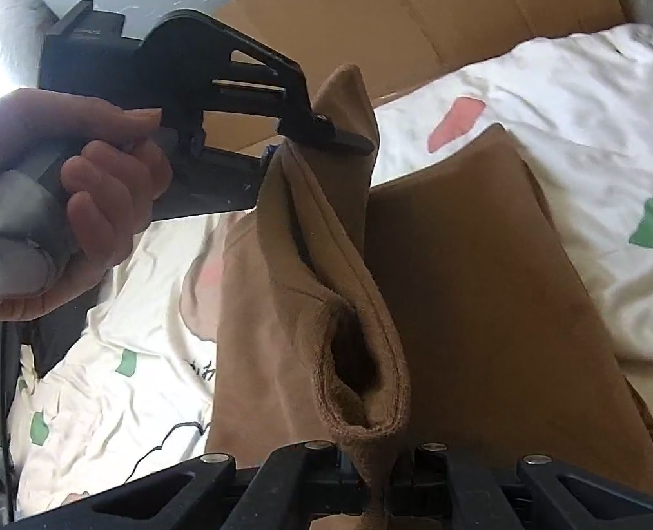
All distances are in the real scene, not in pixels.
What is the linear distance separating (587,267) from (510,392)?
0.328 feet

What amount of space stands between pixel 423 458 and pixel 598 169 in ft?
0.935

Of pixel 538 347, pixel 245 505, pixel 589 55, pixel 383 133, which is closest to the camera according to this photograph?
pixel 245 505

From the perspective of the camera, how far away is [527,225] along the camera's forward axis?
274 mm

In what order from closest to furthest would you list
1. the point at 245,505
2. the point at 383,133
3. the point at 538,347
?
the point at 245,505
the point at 538,347
the point at 383,133

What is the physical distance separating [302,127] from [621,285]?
19.2 centimetres

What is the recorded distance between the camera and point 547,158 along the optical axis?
0.334 meters

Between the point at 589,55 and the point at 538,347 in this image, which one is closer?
the point at 538,347

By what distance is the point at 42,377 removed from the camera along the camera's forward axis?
0.680m

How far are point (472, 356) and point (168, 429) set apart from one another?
296 millimetres

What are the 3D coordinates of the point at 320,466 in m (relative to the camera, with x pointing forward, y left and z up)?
(0.094, 0.002, -0.042)

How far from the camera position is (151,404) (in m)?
0.451

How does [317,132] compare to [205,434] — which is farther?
[205,434]

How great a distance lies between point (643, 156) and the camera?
28.2 cm

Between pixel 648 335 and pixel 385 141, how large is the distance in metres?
0.354

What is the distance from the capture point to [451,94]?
18.95 inches

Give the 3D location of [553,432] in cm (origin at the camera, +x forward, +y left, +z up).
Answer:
(19.1, -10.3, -7.5)

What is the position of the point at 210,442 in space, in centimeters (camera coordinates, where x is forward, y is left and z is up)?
(33.7, 9.0, -13.0)

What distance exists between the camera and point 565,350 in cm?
21.1

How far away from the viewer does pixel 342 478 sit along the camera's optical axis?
0.296 feet

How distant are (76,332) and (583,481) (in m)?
0.726

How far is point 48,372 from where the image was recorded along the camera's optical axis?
0.657m

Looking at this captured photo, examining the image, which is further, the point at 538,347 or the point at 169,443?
the point at 169,443
